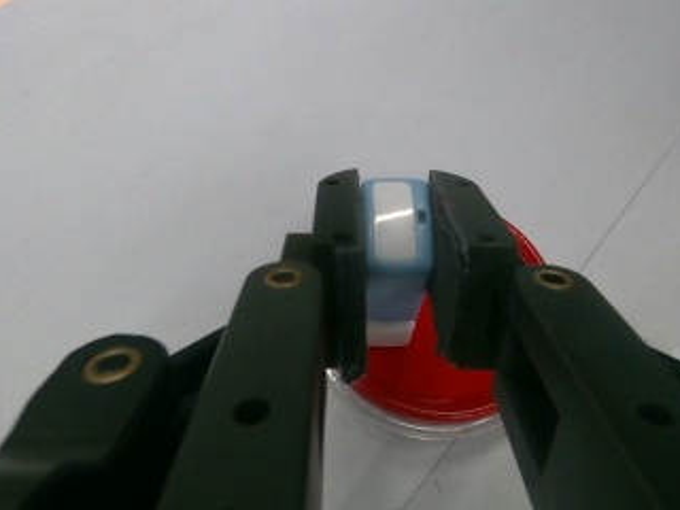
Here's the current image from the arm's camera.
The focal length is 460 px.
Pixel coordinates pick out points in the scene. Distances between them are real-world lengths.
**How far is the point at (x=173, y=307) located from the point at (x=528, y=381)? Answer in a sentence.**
It comes to 4.7 inches.

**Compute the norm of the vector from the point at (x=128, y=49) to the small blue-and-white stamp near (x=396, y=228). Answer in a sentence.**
It comes to 7.5 inches.

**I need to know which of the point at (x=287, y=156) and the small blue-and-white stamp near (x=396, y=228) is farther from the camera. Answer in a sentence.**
The point at (x=287, y=156) is further away.

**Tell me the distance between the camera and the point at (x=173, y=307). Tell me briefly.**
6.2 inches.

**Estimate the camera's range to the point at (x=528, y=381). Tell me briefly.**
About 3.0 inches.

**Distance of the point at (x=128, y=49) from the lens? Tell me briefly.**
8.8 inches.

